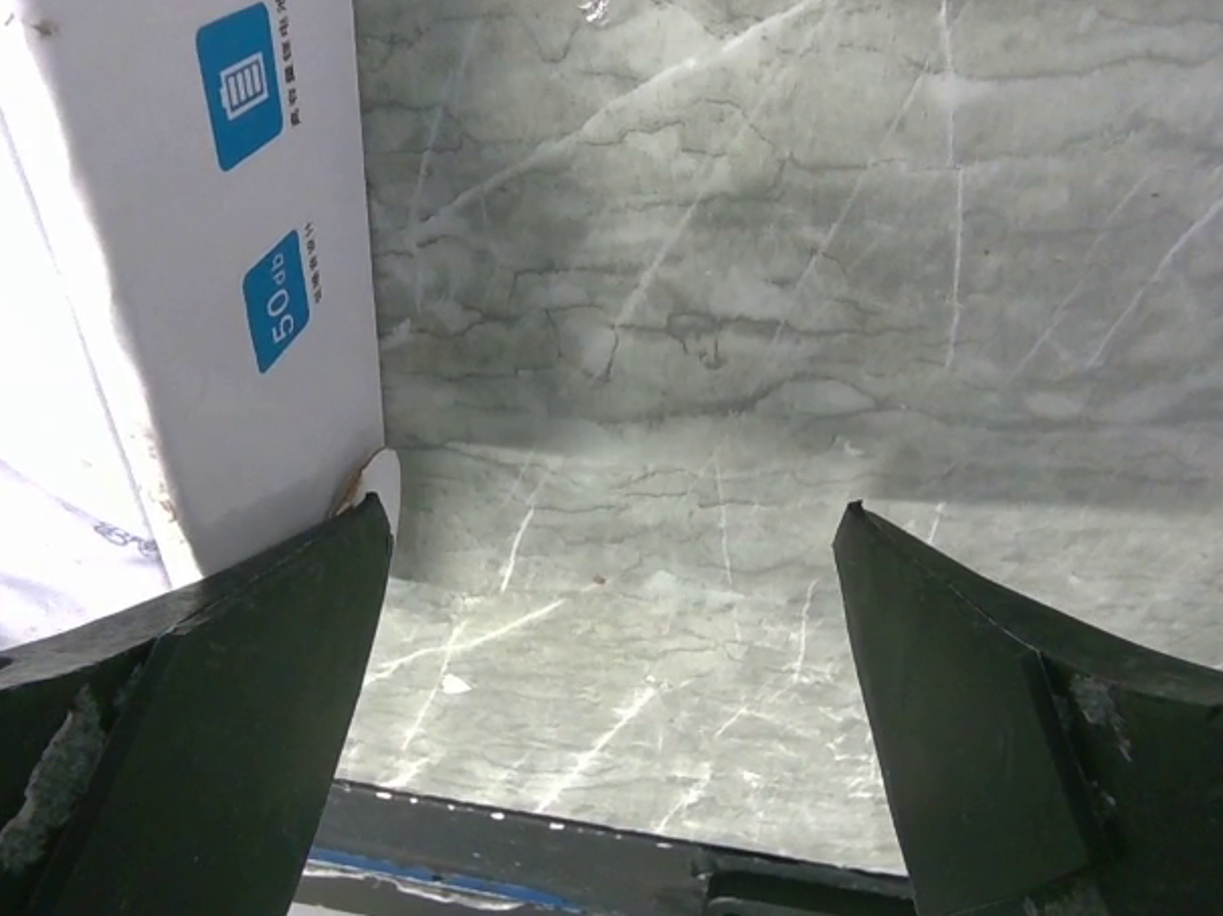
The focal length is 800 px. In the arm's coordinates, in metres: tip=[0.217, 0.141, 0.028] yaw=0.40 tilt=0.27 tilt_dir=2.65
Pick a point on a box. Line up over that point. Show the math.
Box: at (199, 249)
Going straight down, the gripper lands at: (628, 460)
Error right in the image: about -0.044 m
Error up in the image: about 0.065 m
Image right, in the arm's axes = (cos(yaw), sin(yaw)) = (cos(0.40), sin(0.40)) = (0.921, 0.389)
Image up, in the arm's axes = (-sin(yaw), cos(yaw)) = (-0.389, 0.921)
Move = error right * image right + error up * image up = -0.044 * (0.921, 0.389) + 0.065 * (-0.389, 0.921) = (-0.066, 0.043) m
New position = tip + move = (0.217, 0.141) + (-0.066, 0.043) = (0.151, 0.184) m
Distance to move = sqrt((-0.066)^2 + 0.043^2) = 0.079 m
Lined up to begin with (within 0.02 m)? 0.079 >= 0.02, so no
